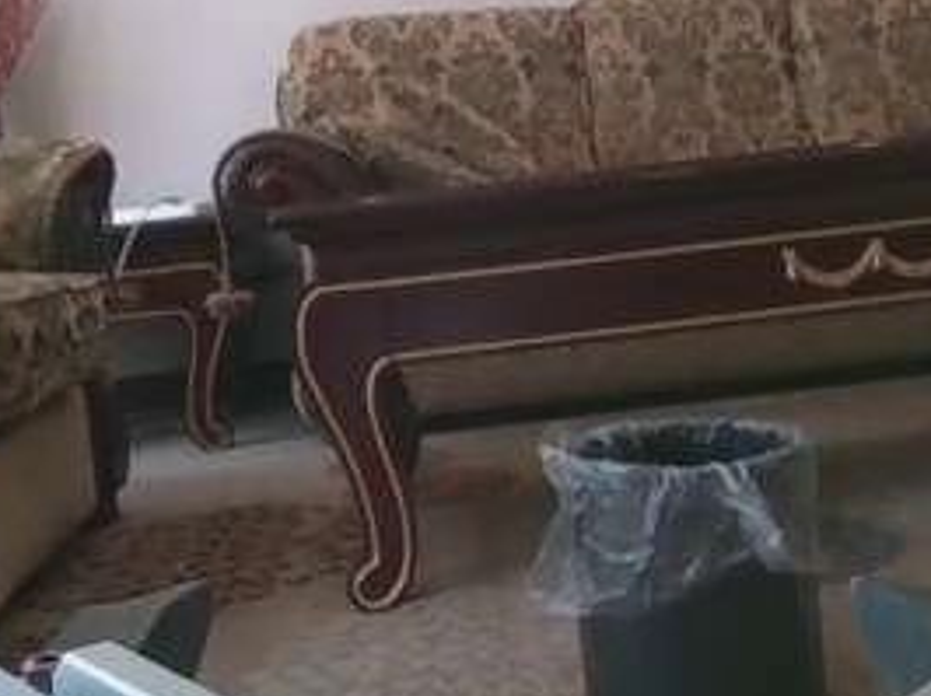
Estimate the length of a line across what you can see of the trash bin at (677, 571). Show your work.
Real size: about 24.7 cm
Opposite edges: (533, 575), (816, 568)
Size in pixels = sqrt((816 - 533)^2 + (575 - 568)^2) = 283 px
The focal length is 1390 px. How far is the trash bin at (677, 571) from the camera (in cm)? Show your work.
Distance = focal length * real size / size in pixels = 1390 * 24.7 / 283 = 121.3 cm
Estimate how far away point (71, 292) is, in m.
1.994
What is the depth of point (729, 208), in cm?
170.4
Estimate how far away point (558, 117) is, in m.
3.464
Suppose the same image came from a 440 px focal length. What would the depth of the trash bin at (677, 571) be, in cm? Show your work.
Distance = focal length * real size / size in pixels = 440 * 24.7 / 283 = 38.4 cm
